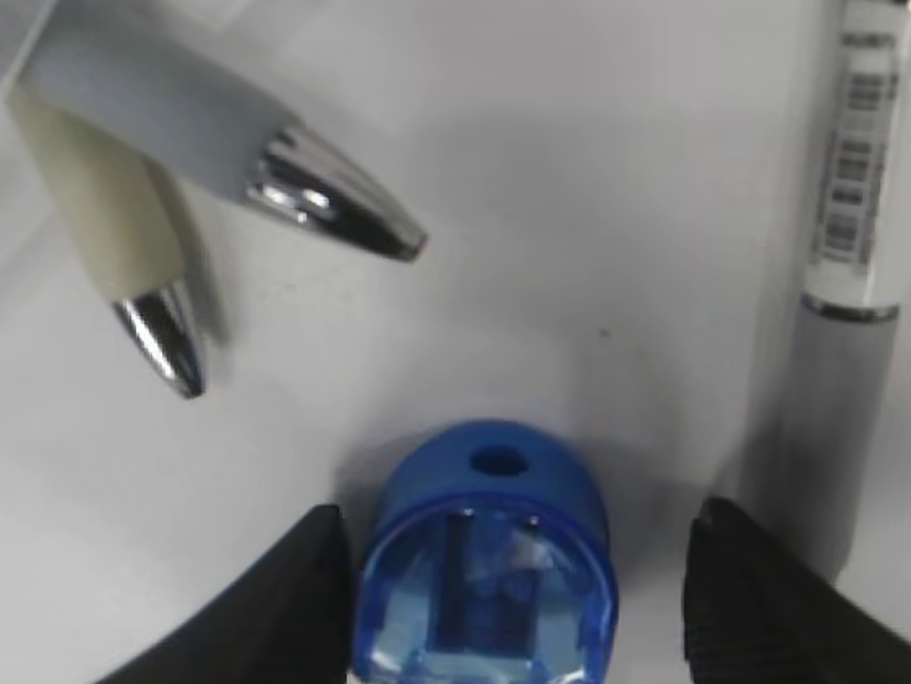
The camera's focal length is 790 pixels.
A box must be placed so both the grey pen at (x=845, y=324) and the blue pencil sharpener at (x=485, y=566) are to its left in the image. Which one should it sit just beside, the grey pen at (x=845, y=324) or the blue pencil sharpener at (x=485, y=566)?
Answer: the grey pen
Would a rightward swipe starting at the grey pen at (x=845, y=324), as seen by the camera, head toward the blue pencil sharpener at (x=485, y=566)?
Answer: no
